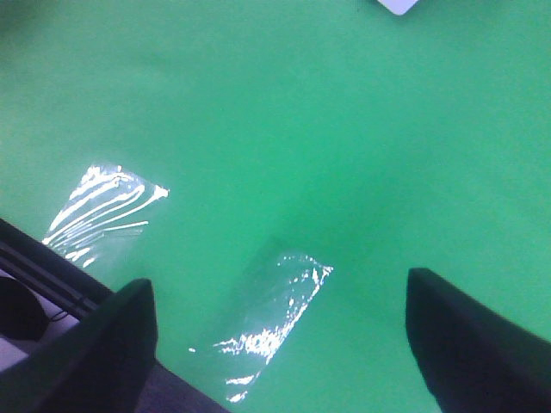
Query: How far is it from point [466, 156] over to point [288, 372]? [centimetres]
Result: 23.1
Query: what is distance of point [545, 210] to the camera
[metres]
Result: 0.377
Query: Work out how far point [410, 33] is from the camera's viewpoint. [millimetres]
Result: 369
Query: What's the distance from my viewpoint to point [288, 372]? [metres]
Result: 0.335
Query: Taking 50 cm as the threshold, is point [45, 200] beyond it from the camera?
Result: No.
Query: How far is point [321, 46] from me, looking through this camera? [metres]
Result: 0.357
